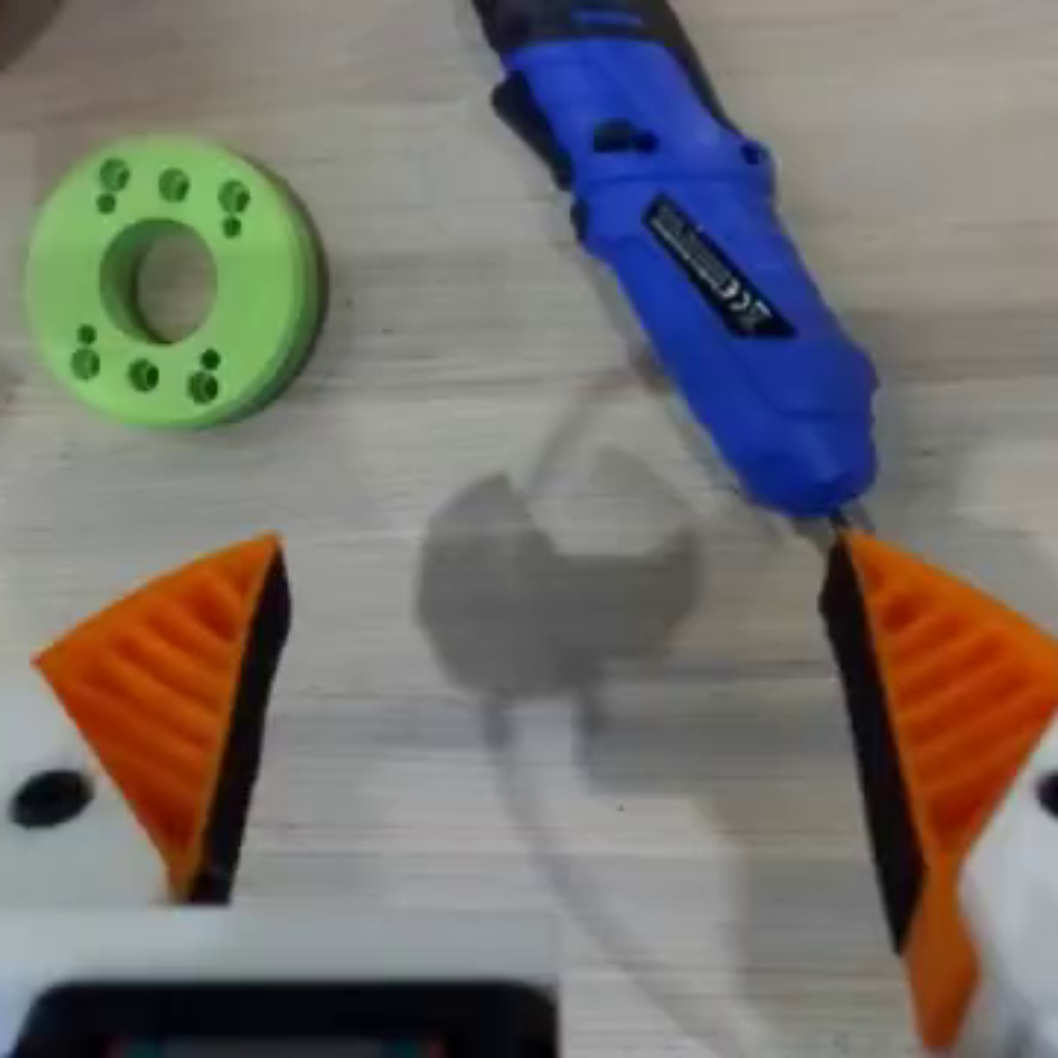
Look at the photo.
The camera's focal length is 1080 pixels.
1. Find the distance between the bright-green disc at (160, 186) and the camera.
12.7 in
